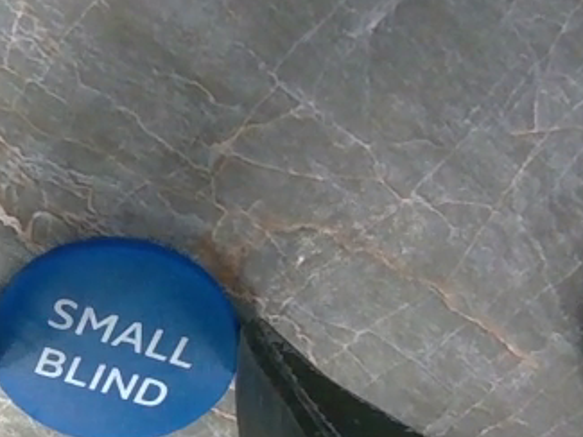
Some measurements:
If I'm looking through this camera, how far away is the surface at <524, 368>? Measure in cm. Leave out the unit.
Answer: 17.0
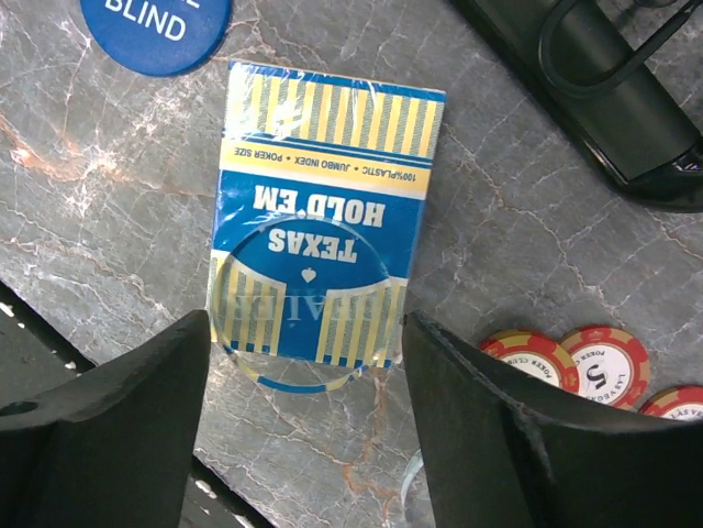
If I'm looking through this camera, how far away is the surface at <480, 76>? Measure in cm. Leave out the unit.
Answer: 16.2
